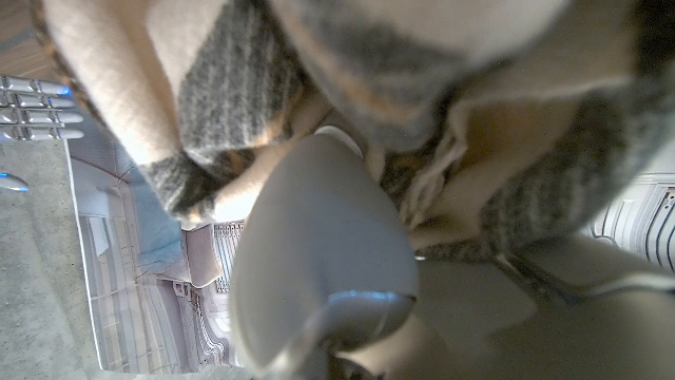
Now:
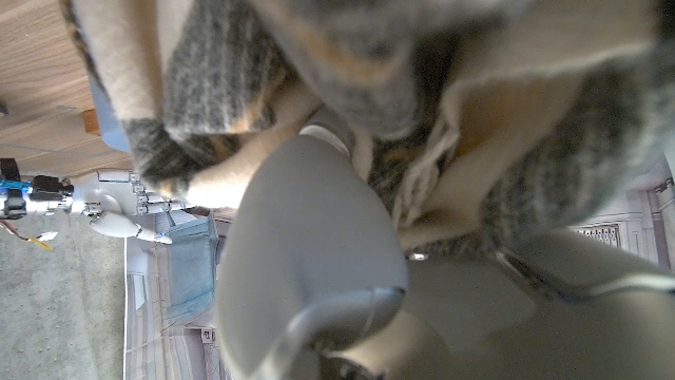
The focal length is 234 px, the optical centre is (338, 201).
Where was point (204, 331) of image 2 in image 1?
[175, 284]
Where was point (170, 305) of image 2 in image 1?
[139, 252]
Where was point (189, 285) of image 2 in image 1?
[156, 232]
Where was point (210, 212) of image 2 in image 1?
hidden
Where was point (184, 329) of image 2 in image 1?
[156, 279]
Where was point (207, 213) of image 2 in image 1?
hidden
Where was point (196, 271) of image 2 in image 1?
[162, 217]
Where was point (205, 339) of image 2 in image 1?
[177, 292]
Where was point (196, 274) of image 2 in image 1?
[162, 221]
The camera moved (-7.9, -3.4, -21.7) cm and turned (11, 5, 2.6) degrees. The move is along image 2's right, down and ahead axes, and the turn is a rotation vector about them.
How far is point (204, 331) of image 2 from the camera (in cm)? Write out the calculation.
In image 1: (175, 284)
Lens distortion: small, but non-square pixels can throw off triangulation
Depth: about 86.6 cm
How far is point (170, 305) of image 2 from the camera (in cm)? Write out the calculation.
In image 1: (139, 252)
Lens distortion: small, but non-square pixels can throw off triangulation
Depth: about 90.2 cm
